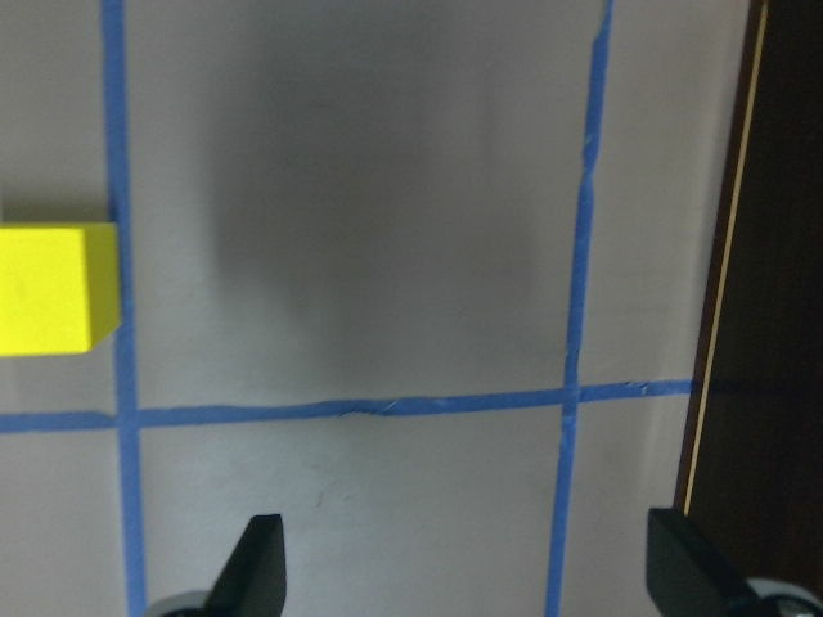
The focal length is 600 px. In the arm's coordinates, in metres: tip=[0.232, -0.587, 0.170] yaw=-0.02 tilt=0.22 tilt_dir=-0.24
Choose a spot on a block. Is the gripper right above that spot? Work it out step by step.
Block: pixel (58, 266)
Going straight down, the gripper lands at: (375, 370)
Gap right in the image ≈ -0.130 m
Gap up in the image ≈ 0.065 m
Image right, in the arm's axes = (cos(yaw), sin(yaw)) = (cos(-0.02), sin(-0.02)) = (1.000, -0.020)
Image up, in the arm's axes = (-sin(yaw), cos(yaw)) = (0.020, 1.000)
Move = gap right * image right + gap up * image up = -0.130 * (1.000, -0.020) + 0.065 * (0.020, 1.000) = (-0.129, 0.068) m
New position = tip + move = (0.232, -0.587) + (-0.129, 0.068) = (0.103, -0.519) m
Length of the move = sqrt((-0.129)^2 + 0.068^2) = 0.146 m
Lined up (within 0.02 m)? 0.146 >= 0.02, so no
